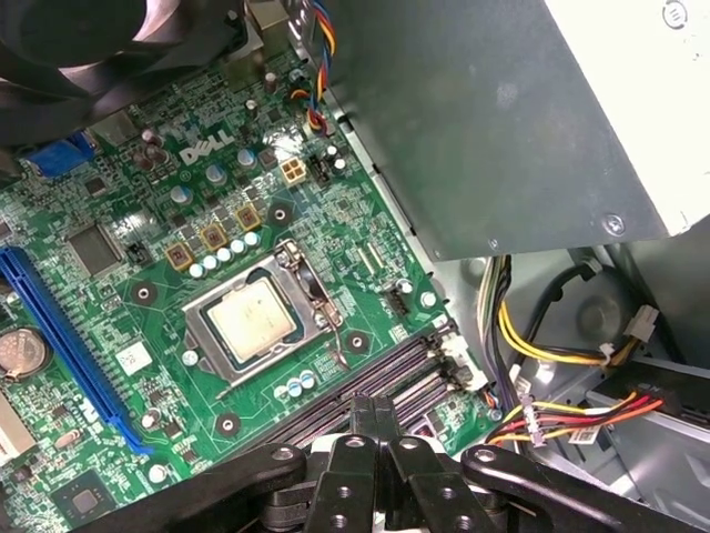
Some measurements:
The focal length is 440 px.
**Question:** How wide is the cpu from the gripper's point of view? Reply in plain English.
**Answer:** Looks like 3 centimetres.

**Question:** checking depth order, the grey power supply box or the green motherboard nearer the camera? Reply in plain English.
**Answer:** Looks like the grey power supply box.

